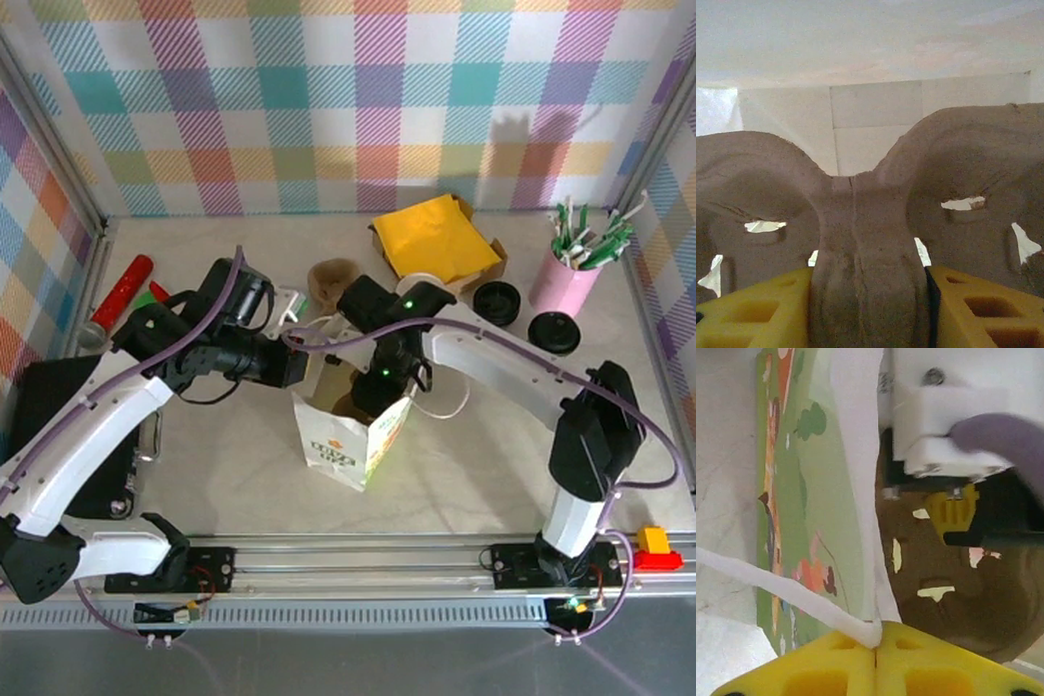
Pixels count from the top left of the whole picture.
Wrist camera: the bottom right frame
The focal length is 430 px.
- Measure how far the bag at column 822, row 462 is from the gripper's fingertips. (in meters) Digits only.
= 0.055
